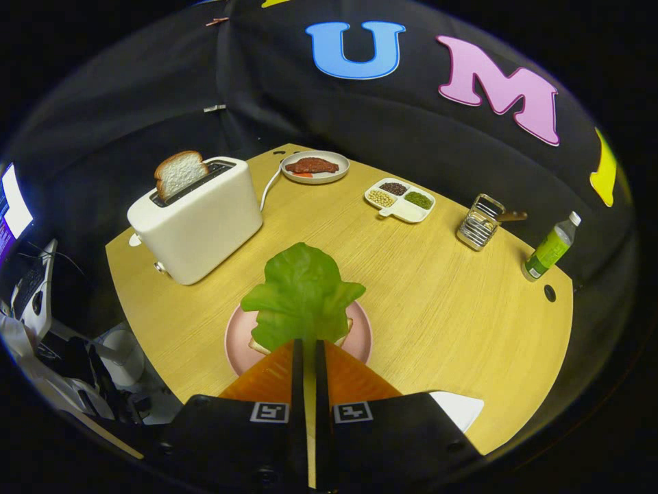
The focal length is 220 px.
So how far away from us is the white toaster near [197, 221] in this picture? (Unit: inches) 11.1 inches
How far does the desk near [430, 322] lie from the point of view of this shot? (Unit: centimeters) 30.8 centimeters
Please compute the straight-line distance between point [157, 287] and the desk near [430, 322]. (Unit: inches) 19.0 inches
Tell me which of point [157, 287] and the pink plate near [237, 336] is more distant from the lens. point [157, 287]
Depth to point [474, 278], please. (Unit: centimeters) 36.9 centimeters
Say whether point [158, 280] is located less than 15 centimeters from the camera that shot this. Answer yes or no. no
